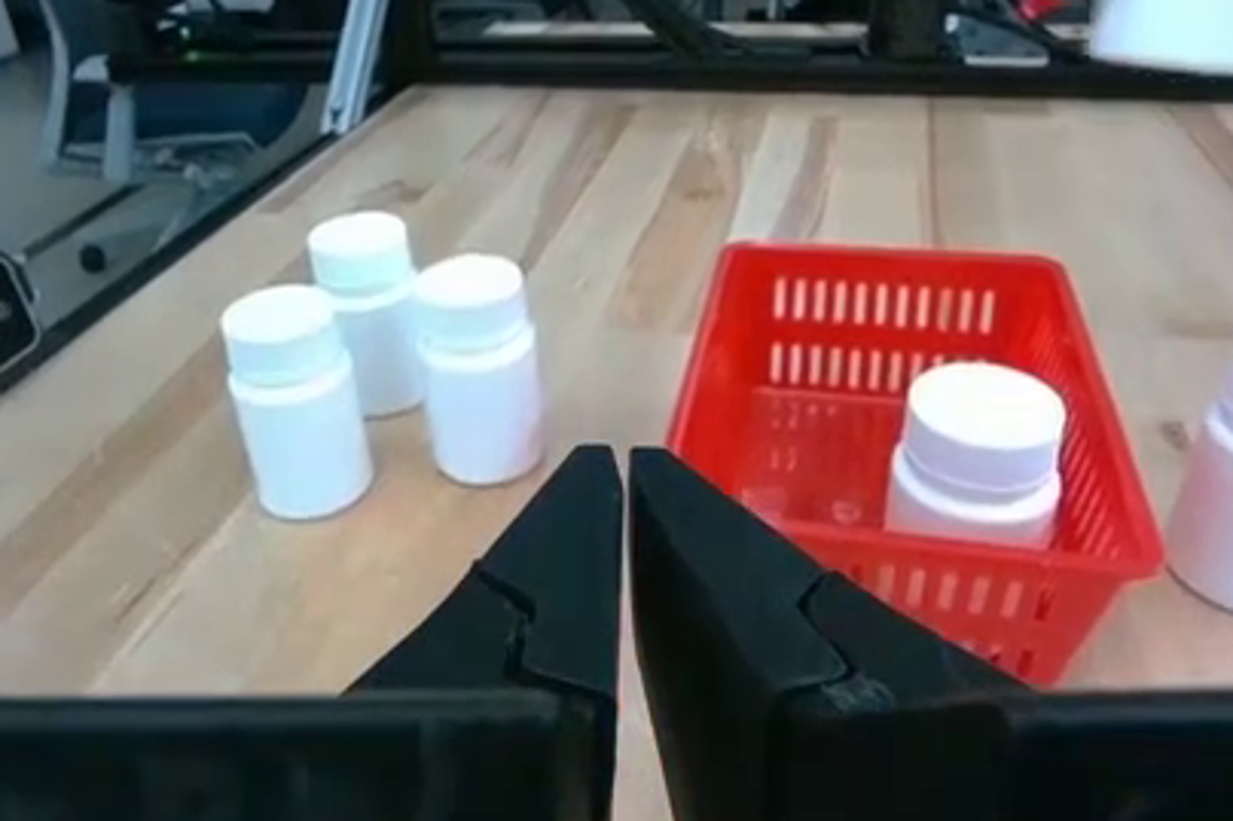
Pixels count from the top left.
(1) After swapping the pill bottle @ 474,318 with the round white cap @ 279,325, is the round white cap @ 279,325 on the left or right side of the pill bottle @ 474,318, as seen by the camera?
Solution: right
(2) The gripper is over the round white cap @ 279,325 and must go to the pill bottle @ 474,318. Which way across the image should it move, left or right?
Solution: right
